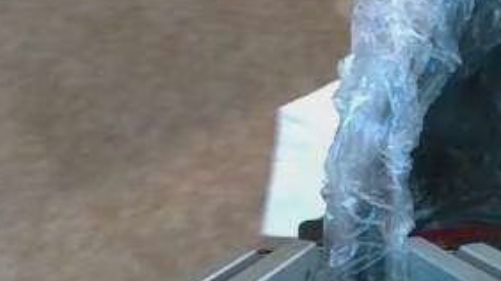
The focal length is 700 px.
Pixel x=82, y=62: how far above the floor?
0.000m.
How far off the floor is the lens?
0.458m.
